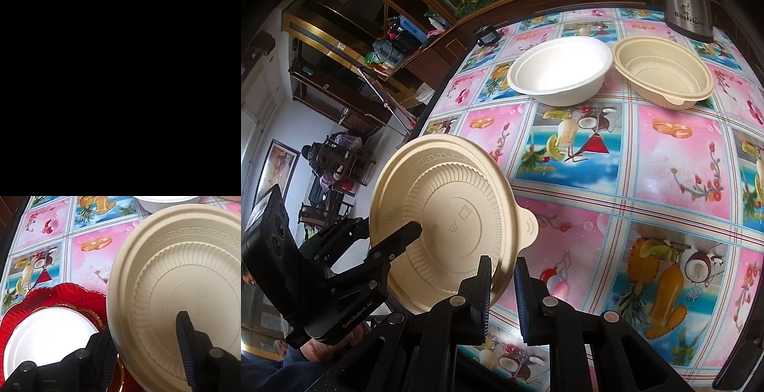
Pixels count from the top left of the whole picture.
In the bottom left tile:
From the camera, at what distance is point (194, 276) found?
0.150 metres

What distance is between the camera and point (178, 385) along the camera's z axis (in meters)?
0.101

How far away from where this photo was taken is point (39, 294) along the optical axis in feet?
0.760

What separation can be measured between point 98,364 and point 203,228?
4.85 inches

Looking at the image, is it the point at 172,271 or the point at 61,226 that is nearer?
the point at 172,271

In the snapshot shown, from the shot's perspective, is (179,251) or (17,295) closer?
(179,251)

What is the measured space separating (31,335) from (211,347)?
0.637 ft

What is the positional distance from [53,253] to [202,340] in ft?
0.979

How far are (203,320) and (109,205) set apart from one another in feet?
0.997

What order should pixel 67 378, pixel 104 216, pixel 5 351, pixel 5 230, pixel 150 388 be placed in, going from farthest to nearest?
pixel 5 230
pixel 104 216
pixel 5 351
pixel 150 388
pixel 67 378

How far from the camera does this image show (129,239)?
11.4 cm

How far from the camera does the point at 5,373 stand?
17.8cm

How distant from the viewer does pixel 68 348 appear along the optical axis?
19.4 cm

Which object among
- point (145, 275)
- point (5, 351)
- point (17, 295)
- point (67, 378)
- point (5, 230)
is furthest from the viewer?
point (5, 230)

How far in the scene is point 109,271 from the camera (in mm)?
276

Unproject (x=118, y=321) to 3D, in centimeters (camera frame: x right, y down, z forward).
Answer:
(-0.1, 1.4, 9.9)

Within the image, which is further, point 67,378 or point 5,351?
point 5,351

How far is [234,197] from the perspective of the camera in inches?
10.48

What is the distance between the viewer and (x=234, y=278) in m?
0.144

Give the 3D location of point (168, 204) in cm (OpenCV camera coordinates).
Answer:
(6.7, -12.8, 24.7)

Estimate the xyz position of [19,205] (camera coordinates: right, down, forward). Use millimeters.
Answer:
(-309, -242, 460)

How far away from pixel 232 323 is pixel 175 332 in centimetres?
5.1

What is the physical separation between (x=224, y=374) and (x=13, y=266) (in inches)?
15.04
